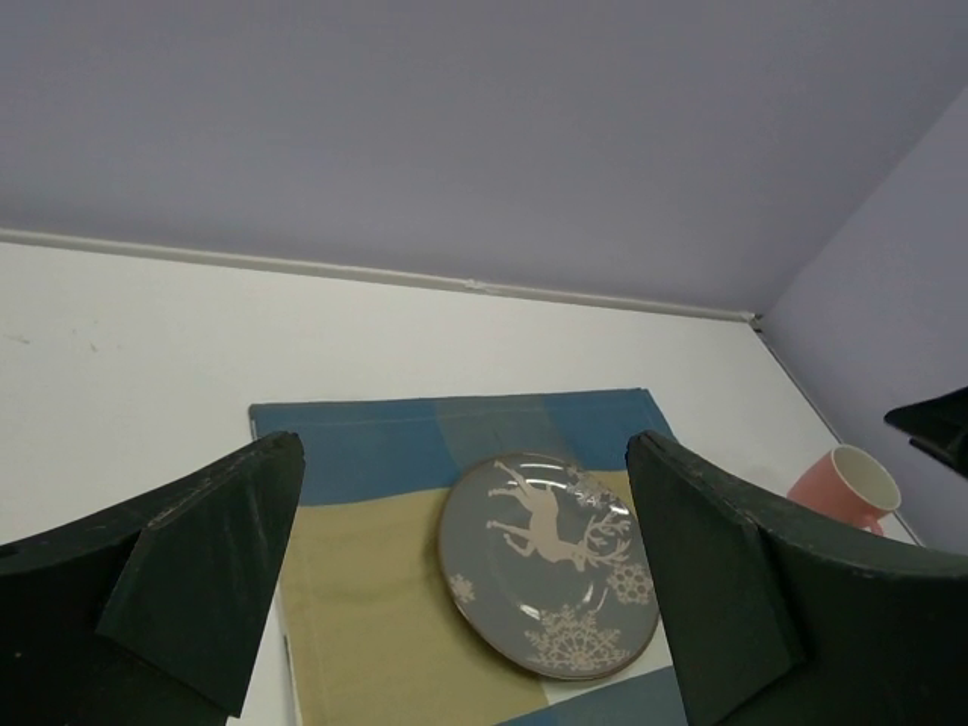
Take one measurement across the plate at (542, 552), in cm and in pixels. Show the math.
Real size ≈ 20.9 cm
Edge pixels: (516, 454), (573, 680)
Size in the image = √((573 - 516)² + (680 - 454)²) = 233 px
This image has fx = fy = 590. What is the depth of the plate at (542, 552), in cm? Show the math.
Depth = focal length · real size / size in the image = 590 · 20.9 / 233 = 52.9 cm
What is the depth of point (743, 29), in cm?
63.6
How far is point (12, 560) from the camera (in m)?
0.069
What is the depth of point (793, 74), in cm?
69.2
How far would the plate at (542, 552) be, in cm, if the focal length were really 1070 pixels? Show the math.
Depth = focal length · real size / size in the image = 1070 · 20.9 / 233 = 96.0 cm
